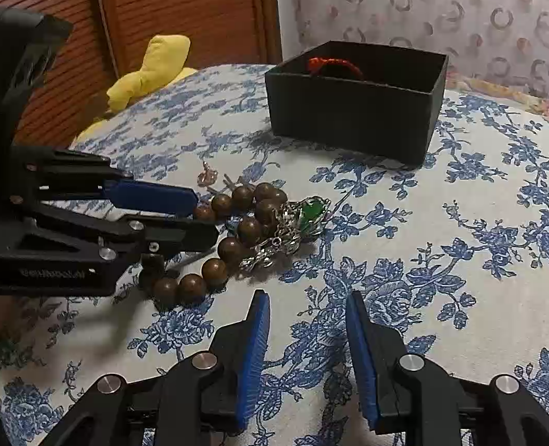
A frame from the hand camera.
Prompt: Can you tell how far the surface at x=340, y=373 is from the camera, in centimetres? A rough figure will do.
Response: 12 centimetres

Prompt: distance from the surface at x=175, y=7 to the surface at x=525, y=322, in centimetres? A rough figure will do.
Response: 115 centimetres

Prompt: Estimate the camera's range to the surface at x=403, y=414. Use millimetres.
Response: 62 millimetres

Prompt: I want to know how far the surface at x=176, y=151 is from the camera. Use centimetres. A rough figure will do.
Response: 27 centimetres

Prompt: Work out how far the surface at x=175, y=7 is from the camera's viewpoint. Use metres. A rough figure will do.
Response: 0.84 metres

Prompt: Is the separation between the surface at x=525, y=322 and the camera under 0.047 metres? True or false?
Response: False

